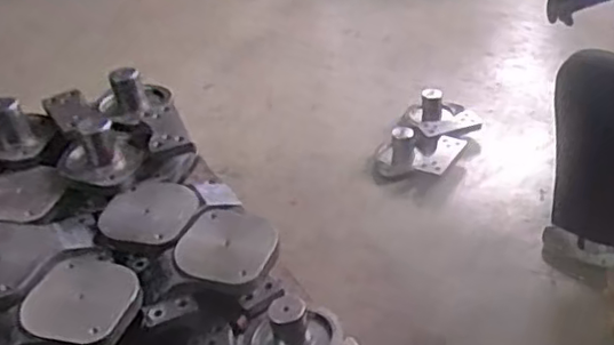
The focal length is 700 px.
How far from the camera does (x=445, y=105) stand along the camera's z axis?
1781 millimetres

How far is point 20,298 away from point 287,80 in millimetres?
1150

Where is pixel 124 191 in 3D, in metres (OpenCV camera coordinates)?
(-0.270, 0.031, 1.174)

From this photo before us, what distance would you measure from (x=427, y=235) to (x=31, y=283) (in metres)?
0.698

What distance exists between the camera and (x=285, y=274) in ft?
3.720

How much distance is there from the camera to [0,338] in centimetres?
95.1

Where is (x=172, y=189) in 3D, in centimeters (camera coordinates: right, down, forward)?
(-19.6, 2.7, 115.3)

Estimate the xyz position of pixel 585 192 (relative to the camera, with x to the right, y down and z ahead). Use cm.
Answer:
(51.5, 3.7, 122.5)

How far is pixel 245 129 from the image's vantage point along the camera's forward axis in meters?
1.822

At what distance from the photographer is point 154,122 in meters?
1.265

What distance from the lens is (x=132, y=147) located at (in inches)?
49.67

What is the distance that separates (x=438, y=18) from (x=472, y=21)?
0.388 ft

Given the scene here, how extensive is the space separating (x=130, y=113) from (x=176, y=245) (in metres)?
0.384

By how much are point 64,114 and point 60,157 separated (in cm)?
8.5

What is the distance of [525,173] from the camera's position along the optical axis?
5.091 feet

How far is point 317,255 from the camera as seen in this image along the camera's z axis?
1384mm

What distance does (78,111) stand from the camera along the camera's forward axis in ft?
4.404

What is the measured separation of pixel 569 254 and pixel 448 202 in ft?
1.007
